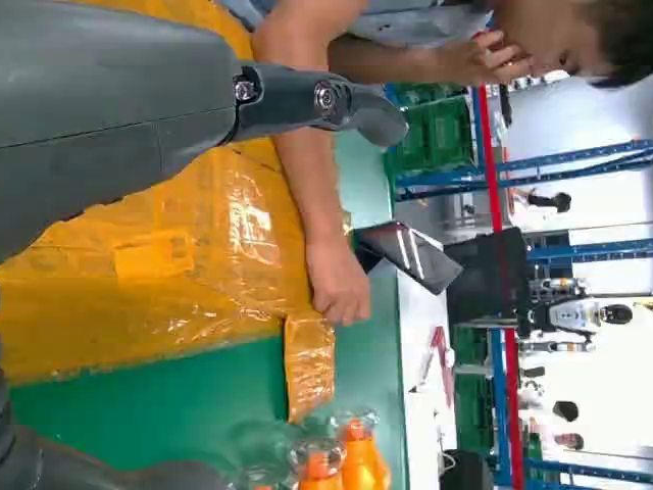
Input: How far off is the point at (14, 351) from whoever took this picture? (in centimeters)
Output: 22.1 cm.
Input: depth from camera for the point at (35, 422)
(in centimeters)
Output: 23.1 cm.
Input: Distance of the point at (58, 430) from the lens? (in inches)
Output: 9.6 in.
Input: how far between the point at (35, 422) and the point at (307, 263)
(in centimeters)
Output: 32.5 cm.
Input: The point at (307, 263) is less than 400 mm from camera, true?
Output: No.
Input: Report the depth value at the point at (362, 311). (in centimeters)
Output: 55.2 cm.
